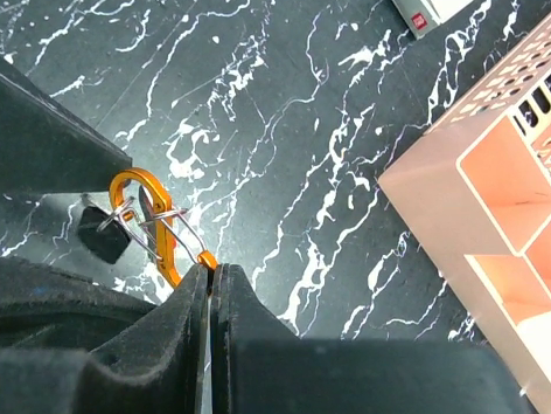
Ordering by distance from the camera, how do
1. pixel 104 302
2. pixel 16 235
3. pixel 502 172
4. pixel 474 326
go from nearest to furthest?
pixel 104 302 < pixel 16 235 < pixel 502 172 < pixel 474 326

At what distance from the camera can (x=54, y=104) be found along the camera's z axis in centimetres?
14.3

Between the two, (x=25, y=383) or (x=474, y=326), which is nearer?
(x=25, y=383)

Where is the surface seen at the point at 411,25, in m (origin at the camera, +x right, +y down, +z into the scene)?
(0.118, -0.158, 0.413)

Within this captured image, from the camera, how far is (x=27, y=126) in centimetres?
13.6

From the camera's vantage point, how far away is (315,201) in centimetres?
37.1

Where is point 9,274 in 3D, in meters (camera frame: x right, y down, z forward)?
(-0.052, 0.013, 0.085)

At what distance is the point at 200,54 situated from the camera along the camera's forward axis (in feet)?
1.122

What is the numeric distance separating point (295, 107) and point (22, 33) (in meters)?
0.202

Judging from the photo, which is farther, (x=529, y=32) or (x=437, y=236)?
(x=529, y=32)

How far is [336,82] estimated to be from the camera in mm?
388

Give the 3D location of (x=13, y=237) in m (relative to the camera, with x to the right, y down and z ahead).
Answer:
(-0.168, 0.020, 0.281)

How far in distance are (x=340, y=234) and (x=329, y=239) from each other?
10 mm

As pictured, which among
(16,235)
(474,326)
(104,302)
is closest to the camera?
(104,302)

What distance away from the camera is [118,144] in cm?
31.3

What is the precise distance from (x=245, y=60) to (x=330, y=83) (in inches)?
2.97

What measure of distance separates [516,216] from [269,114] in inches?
8.18

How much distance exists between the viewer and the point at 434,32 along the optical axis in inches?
17.11

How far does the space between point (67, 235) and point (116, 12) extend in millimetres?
161

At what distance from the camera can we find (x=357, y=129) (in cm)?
39.2

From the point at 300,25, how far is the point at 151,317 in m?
0.331

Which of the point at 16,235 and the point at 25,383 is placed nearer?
the point at 25,383

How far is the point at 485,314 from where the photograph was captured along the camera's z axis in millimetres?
407
